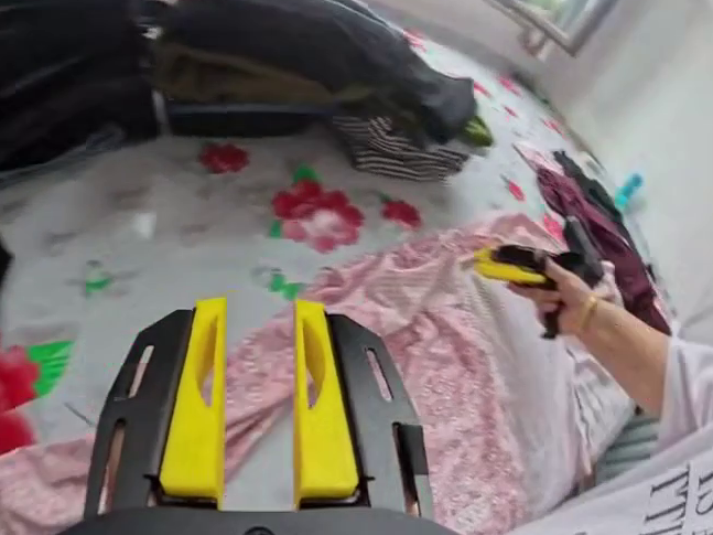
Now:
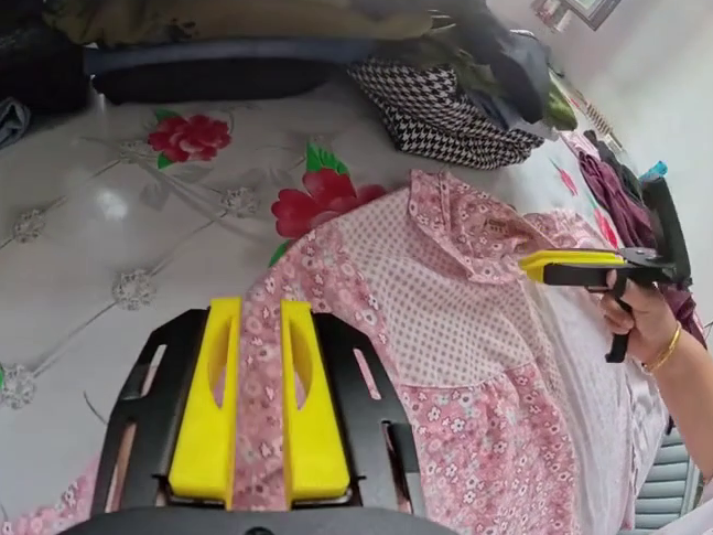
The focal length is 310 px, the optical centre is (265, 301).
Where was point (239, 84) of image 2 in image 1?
[255, 127]
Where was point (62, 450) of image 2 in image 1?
[144, 321]
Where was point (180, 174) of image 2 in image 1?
[218, 180]
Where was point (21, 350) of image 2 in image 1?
[122, 266]
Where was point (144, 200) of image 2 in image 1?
[199, 193]
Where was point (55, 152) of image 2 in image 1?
[139, 160]
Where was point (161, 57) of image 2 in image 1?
[209, 109]
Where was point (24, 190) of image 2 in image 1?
[121, 181]
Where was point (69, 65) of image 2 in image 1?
[151, 106]
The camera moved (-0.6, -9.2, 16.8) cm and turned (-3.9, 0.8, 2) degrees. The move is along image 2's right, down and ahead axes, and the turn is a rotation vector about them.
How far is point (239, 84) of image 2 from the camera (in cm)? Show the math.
Same point in image 1: (255, 127)
Lens distortion: too large to triangulate
Estimated depth ≈ 26.3 cm
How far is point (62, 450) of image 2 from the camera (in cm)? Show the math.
Same point in image 1: (144, 321)
Lens distortion: too large to triangulate
Estimated depth ≈ 16.3 cm
